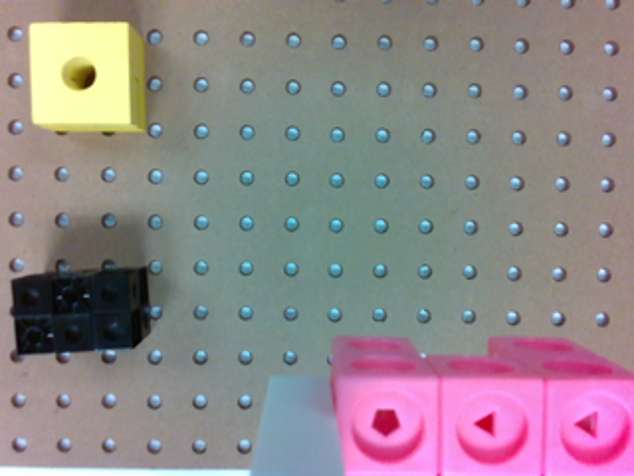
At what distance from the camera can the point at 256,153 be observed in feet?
1.078

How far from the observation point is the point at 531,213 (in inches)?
13.12

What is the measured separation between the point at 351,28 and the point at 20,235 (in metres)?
0.208

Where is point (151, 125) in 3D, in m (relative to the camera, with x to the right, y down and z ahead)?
(-0.090, -0.060, 0.328)

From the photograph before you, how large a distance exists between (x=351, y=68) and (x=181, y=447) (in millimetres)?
225

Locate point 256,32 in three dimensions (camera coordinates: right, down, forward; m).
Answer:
(-0.033, -0.109, 0.326)

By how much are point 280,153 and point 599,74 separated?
17.8 cm

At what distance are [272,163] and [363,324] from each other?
10.1cm

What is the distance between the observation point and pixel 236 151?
0.328 meters

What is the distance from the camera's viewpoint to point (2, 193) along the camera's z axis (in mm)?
326

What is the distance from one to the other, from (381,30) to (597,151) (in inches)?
5.29

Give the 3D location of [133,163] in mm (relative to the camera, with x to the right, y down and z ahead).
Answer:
(-99, -39, 327)

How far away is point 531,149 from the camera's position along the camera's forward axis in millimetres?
332

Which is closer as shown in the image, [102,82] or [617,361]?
[102,82]

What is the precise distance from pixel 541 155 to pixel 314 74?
13.1cm

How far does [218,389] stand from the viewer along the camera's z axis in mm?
333

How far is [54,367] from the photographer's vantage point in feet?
1.084

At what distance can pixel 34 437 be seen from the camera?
332 mm

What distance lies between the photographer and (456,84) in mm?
330

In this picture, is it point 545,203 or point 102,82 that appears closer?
point 102,82
